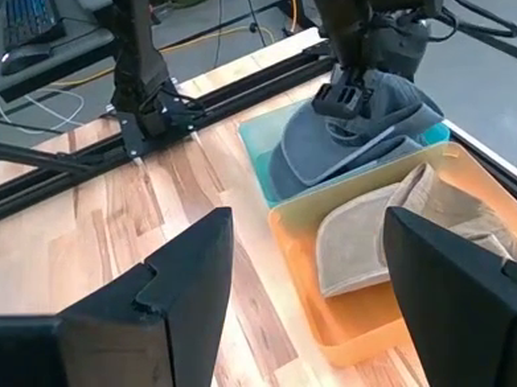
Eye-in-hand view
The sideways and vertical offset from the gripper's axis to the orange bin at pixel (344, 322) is 6.5 centimetres right and 28.5 centimetres down.
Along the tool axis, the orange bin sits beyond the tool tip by 27.4 centimetres.
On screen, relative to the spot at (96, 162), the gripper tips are lower.
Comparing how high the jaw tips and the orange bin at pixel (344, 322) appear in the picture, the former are higher.
